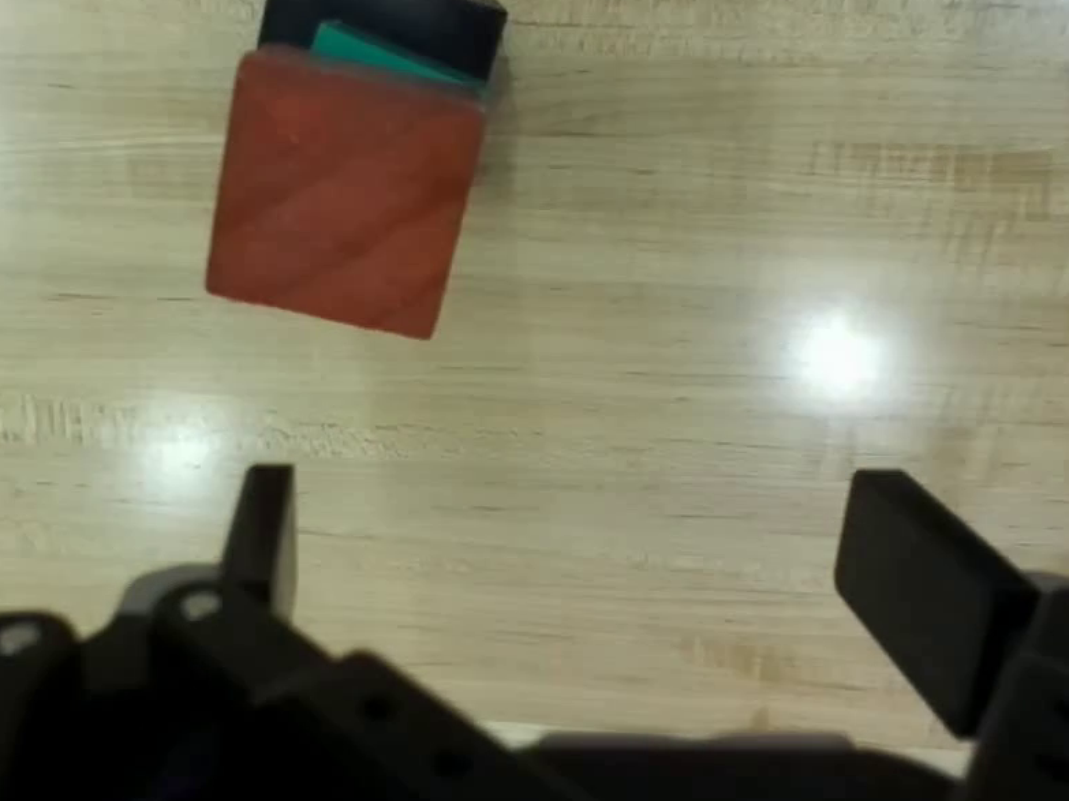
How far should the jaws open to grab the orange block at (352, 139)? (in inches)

1.9 inches

